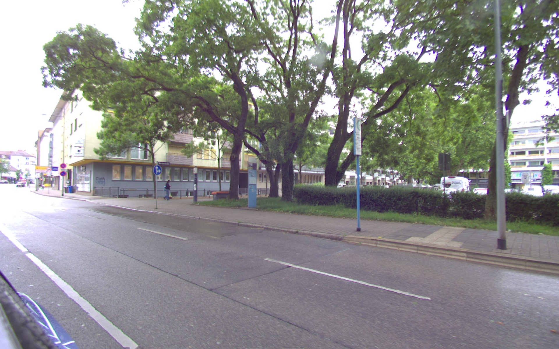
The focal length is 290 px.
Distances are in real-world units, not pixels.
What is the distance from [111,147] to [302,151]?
1600 centimetres

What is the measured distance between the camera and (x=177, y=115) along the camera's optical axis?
23818mm

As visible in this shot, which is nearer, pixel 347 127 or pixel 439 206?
pixel 439 206

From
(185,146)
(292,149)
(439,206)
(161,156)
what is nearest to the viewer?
(439,206)

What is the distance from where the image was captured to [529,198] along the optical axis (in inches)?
416

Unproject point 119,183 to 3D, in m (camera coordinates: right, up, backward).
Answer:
(-18.02, -1.19, -33.70)

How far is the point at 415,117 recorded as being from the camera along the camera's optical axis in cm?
2350

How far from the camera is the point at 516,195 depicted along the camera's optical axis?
10841 mm

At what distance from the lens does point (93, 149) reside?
30.7 metres

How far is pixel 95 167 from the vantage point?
31712 mm

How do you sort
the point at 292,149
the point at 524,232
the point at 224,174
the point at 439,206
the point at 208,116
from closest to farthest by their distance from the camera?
the point at 524,232, the point at 439,206, the point at 292,149, the point at 208,116, the point at 224,174

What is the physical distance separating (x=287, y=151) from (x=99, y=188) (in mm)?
25443

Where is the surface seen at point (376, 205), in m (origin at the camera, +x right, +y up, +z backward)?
(4.92, -1.52, -14.18)

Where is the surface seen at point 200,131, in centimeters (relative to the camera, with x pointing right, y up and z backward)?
(-779, 429, -3031)

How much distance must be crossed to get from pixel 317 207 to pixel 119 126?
51.1ft

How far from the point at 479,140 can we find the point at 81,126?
55564mm

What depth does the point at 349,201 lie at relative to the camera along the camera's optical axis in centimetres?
1496

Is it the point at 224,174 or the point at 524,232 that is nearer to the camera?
the point at 524,232

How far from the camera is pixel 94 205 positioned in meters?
21.2

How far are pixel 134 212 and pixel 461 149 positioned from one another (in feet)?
173

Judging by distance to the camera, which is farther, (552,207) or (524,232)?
(552,207)

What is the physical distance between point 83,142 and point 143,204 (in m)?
13.8

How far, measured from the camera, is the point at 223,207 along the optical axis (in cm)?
1732
